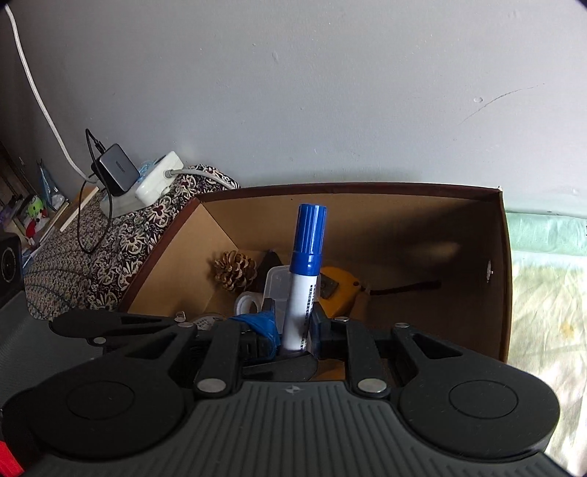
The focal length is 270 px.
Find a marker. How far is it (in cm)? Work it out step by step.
Pixel: (306, 259)
Endpoints: (292, 352), (314, 204)
Apparent span = sqrt((314 - 292)**2 + (352 - 204)**2) = 150 px
Real span ~ 7.3 cm
Distance = focal length * real span / apparent span = 270 * 7.3 / 150 = 13.1 cm
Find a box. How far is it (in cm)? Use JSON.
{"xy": [392, 236], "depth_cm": 24.1}
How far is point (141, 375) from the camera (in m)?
0.053
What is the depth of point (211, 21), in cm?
19.4
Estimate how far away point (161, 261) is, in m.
0.284
